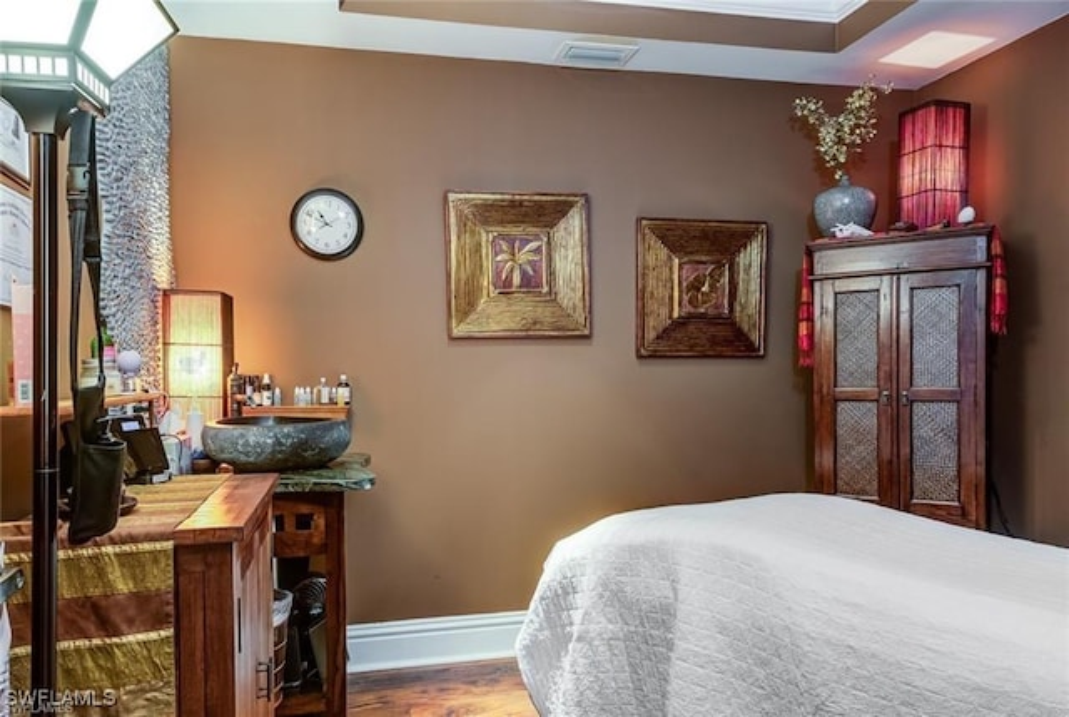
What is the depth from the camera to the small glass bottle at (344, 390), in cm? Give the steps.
Opposite edges: (343, 373), (343, 406)
Real size parallel to the image plane ≈ 13.2 cm
Size in pixels = 406 − 373 = 33 px
Focal length ≈ 710 px
Depth = focal length × real size / size in pixels = 710 × 13.2 / 33 = 284.0 cm
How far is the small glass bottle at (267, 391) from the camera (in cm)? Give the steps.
Opposite edges: (266, 373), (267, 406)
Real size parallel to the image plane ≈ 13.2 cm
Size in pixels = √((267 − 266)² + (406 − 373)²) = 33 px
Depth = focal length × real size / size in pixels = 710 × 13.2 / 33 = 284.0 cm
